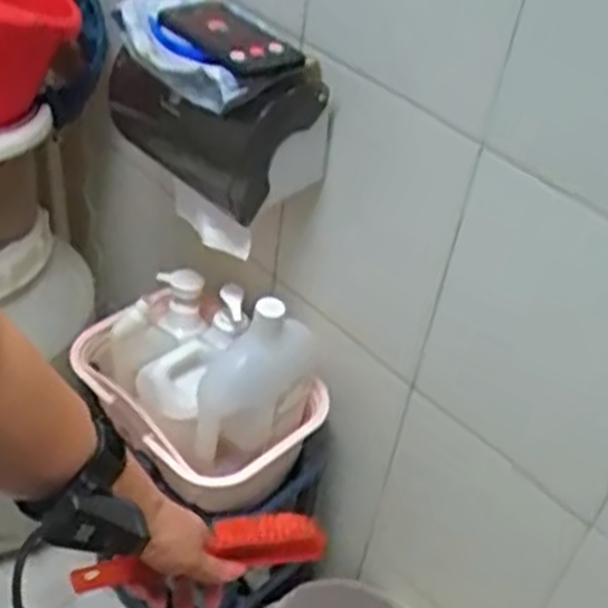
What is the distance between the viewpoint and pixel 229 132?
32.37 inches

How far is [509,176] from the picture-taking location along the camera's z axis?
2.518ft

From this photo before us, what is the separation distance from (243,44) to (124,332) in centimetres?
39.0

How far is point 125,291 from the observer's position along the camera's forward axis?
4.390ft

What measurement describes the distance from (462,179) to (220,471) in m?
0.427

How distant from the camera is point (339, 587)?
122.9cm

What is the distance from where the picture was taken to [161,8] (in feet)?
3.009

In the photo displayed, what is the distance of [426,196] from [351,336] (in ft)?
0.810

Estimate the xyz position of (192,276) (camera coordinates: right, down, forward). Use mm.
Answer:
(-142, -35, 1107)

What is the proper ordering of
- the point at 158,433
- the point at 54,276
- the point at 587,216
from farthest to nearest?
1. the point at 54,276
2. the point at 158,433
3. the point at 587,216

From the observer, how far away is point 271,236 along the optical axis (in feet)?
3.565

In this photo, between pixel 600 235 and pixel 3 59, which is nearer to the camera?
pixel 600 235

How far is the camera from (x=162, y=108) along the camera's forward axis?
89.1cm

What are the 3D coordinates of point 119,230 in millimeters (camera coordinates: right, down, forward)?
(-283, -112, 1329)

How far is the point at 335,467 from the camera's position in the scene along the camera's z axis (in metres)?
1.136

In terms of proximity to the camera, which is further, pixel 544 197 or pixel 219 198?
pixel 219 198

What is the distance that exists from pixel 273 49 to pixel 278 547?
18.35 inches

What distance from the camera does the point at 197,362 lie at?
3.354ft

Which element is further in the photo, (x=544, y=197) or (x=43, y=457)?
(x=544, y=197)

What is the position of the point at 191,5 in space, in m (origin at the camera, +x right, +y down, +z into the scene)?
(-0.117, -0.312, 0.913)

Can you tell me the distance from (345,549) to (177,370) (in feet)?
1.162

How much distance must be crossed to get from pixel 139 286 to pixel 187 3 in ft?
1.665

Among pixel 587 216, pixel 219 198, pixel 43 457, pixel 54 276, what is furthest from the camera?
pixel 54 276
